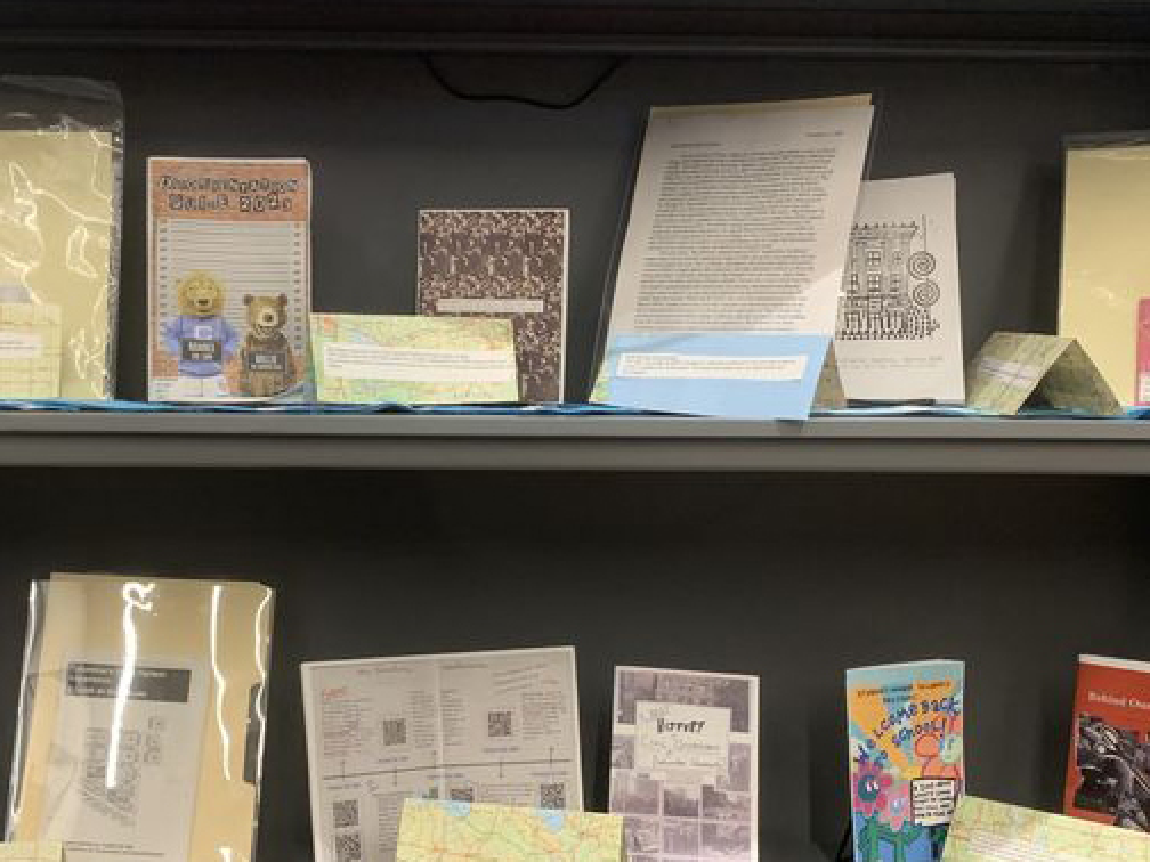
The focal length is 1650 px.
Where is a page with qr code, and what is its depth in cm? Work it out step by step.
Pixel: (432, 746)
Edges: (311, 797), (576, 687)
Size in pixels = √((576 - 311)² + (797 - 687)²) = 287 px
Actual size ≈ 25.4 cm
Depth = focal length · actual size / size in pixels = 1650 · 25.4 / 287 = 146.0 cm
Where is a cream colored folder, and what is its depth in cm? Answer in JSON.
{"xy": [144, 730], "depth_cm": 145.8}
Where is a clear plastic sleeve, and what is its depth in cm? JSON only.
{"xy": [33, 206], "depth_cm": 143.4}
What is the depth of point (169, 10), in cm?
147.1
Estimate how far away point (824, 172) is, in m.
1.44
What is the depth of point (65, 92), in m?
1.47
